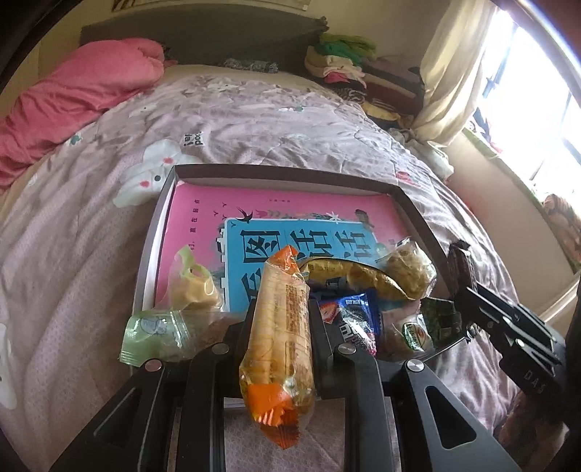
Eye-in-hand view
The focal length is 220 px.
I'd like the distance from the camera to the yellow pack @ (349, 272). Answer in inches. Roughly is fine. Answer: 7 inches
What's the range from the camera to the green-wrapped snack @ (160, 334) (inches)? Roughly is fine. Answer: 4 inches
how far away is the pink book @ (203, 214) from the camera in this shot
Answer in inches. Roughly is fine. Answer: 8 inches
